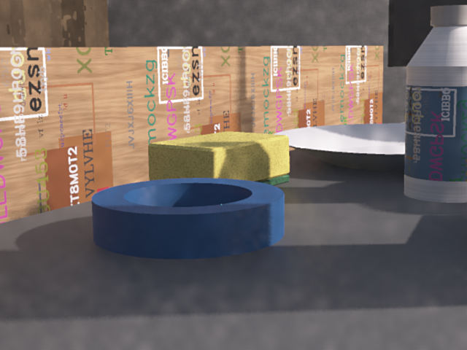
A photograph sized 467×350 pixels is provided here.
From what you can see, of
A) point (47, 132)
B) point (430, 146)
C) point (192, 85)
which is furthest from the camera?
point (192, 85)

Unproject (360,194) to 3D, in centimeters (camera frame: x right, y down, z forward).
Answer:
(9.5, 1.4, 56.1)

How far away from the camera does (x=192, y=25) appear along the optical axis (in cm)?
413.3

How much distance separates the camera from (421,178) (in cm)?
53.3

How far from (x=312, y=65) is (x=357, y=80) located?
0.809 ft

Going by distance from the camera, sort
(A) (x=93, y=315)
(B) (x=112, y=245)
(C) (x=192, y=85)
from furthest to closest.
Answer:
(C) (x=192, y=85) > (B) (x=112, y=245) > (A) (x=93, y=315)

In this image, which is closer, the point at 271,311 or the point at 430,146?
the point at 271,311

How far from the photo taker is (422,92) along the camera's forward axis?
1.719ft

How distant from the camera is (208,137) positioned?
1.987 feet

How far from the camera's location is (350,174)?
2.131 ft

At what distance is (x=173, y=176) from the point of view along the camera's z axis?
56.0 centimetres

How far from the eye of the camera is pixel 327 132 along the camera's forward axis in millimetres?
826

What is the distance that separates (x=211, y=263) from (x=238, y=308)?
0.069 m

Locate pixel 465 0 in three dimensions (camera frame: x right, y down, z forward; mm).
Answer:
(372, -280, 1204)

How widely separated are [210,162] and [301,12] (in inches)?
134.52

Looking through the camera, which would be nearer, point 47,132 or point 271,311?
point 271,311

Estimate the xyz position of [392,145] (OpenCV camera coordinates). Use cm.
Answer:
(17.1, -3.2, 80.9)

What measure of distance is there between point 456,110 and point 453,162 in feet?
0.119

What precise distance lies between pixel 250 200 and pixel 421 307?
13.3cm

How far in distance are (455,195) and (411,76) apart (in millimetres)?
89

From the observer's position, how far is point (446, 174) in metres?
0.523

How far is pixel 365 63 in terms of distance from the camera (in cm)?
186.7
